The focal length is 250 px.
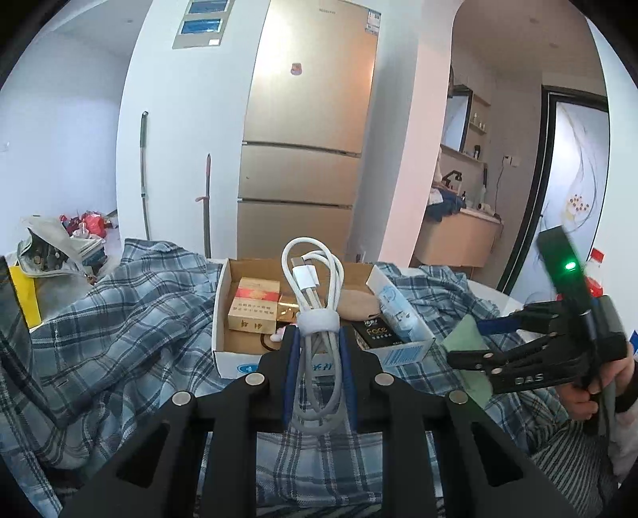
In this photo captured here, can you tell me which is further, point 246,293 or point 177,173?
point 177,173

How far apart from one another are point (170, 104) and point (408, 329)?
167.3cm

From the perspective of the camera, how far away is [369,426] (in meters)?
0.061

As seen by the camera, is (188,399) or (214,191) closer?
(188,399)

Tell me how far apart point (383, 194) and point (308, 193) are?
510 millimetres

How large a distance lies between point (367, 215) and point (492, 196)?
1244 mm

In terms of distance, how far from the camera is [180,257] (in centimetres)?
37.1

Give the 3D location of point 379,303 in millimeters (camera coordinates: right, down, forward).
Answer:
(83, 46, 325)

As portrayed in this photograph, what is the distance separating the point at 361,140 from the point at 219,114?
0.881 meters

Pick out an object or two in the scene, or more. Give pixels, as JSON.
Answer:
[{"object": "white cable", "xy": [315, 311]}]

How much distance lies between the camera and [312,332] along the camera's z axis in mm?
119

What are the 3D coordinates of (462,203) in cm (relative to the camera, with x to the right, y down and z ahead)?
(88.6, -40.6, 128.6)

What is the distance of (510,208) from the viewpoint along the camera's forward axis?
150.5 centimetres

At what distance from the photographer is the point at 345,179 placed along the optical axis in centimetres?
104.4

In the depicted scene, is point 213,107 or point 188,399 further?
point 213,107

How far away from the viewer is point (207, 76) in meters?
1.022

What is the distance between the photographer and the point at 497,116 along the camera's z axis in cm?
143.8

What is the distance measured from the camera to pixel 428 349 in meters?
0.261
